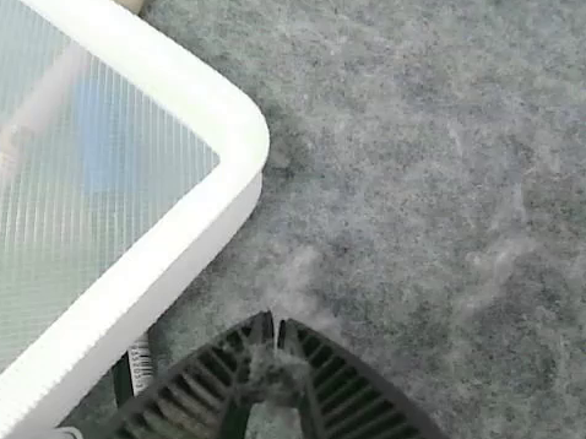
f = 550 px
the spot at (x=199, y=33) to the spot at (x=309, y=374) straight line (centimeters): 14
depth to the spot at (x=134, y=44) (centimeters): 17
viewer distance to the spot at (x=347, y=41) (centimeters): 20
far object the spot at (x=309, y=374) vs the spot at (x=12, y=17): spot at (x=12, y=17)
